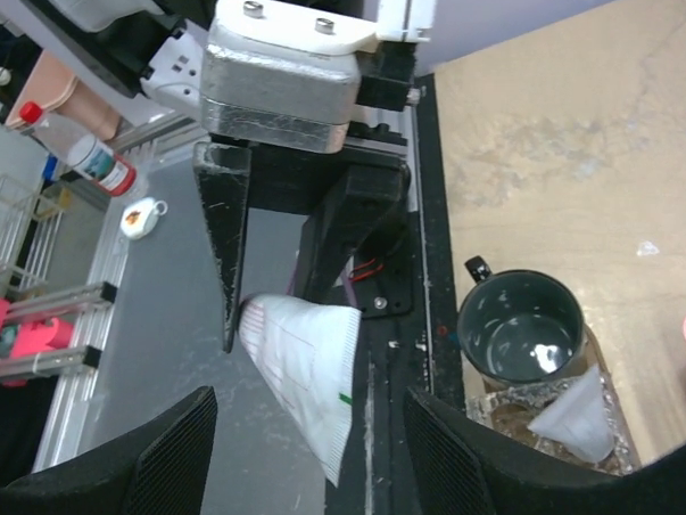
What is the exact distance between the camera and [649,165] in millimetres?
505

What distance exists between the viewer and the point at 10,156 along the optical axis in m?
2.590

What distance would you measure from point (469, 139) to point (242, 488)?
48.7 cm

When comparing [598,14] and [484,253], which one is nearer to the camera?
[484,253]

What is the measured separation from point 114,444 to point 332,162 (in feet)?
0.441

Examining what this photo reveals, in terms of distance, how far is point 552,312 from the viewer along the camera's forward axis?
428 millimetres

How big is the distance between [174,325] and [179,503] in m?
0.636

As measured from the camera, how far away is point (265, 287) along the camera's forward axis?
2.131 ft

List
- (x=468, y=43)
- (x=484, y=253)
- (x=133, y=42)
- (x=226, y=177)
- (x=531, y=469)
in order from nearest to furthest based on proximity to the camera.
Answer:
(x=531, y=469) < (x=226, y=177) < (x=133, y=42) < (x=484, y=253) < (x=468, y=43)

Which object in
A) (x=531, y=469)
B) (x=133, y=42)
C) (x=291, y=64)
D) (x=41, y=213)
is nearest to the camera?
(x=531, y=469)

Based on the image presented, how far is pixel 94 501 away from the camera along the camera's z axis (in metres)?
0.059

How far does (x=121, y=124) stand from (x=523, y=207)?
33.98 inches

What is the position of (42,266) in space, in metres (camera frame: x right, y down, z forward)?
(-1.595, 0.045, 2.525)

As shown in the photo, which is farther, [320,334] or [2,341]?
[2,341]

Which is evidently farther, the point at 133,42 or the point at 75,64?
the point at 75,64

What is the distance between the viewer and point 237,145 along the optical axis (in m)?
0.183

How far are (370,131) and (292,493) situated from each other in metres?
0.428

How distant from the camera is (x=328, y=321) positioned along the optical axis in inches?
5.71

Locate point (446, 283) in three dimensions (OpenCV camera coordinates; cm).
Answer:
(11.3, 2.8, 54.8)

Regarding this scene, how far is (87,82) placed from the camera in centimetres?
95.1

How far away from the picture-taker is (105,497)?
0.062 metres

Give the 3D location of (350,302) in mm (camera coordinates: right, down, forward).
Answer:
(8, 52, 575)

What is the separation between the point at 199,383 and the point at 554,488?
0.623 metres
